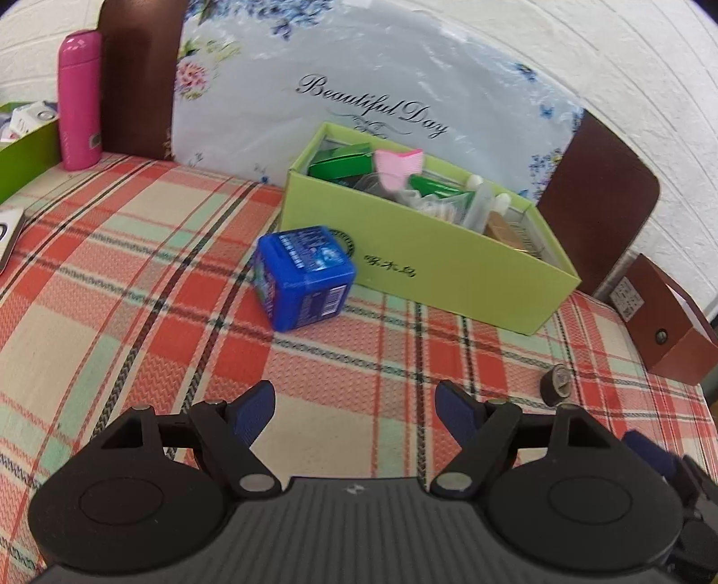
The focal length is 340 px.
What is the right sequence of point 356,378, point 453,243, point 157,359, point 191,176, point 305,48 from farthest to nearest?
1. point 191,176
2. point 305,48
3. point 453,243
4. point 356,378
5. point 157,359

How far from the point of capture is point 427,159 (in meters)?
0.357

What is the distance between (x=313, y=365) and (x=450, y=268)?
0.140 meters

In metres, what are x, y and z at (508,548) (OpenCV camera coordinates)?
(0.026, 0.041, 0.040)

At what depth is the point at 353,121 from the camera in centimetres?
33.9

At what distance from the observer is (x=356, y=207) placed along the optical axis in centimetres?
24.3

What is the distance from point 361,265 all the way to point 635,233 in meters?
0.465

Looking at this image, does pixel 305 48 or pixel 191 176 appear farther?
pixel 191 176

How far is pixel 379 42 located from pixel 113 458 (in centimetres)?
38.9

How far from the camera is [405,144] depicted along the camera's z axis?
0.354 metres

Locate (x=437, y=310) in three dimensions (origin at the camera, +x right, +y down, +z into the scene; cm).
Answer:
(7.9, 0.6, 31.0)

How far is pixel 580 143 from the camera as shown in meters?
0.316

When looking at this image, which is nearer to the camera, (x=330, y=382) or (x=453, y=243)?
(x=330, y=382)

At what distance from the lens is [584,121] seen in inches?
11.67

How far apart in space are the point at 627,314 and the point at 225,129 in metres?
0.674

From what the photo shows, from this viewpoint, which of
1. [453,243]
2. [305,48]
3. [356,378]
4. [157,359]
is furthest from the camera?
[305,48]

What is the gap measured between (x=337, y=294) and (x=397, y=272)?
0.070 metres

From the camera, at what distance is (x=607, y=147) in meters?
0.310

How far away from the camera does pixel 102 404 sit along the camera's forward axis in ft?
0.521

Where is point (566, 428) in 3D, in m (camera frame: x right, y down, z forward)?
(0.059, 0.034, 0.074)

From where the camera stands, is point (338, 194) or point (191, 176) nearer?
point (338, 194)

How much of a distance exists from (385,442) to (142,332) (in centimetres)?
18.5

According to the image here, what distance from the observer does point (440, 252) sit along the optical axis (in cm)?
26.4
